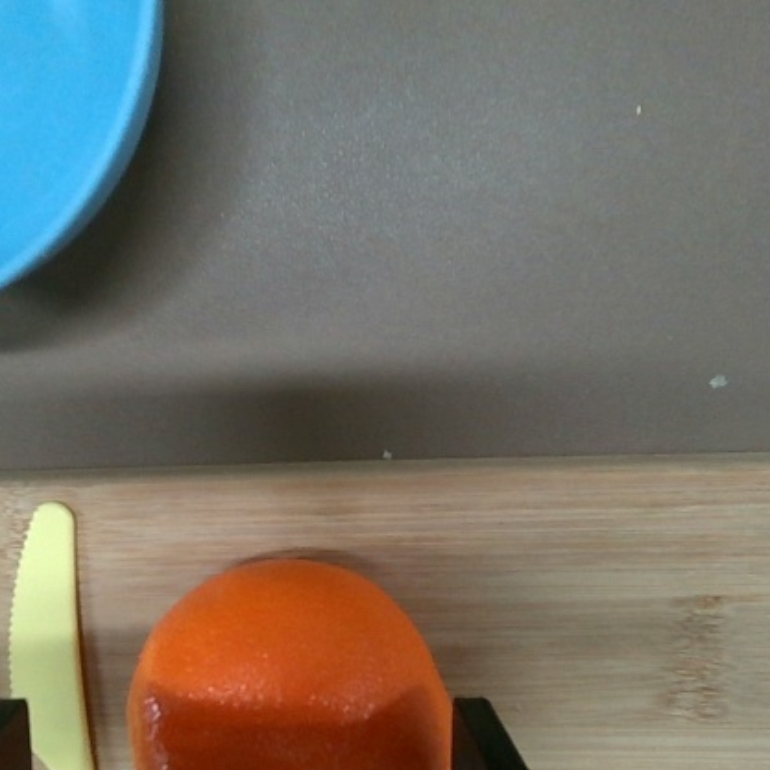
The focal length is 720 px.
> To move the cutting board located at 658,615 closer to the middle of the picture, which way would it have to go, left or right?
Left
> If we cropped this photo down to only its right half, would the part of the cutting board located at 658,615 still be in it?
Yes
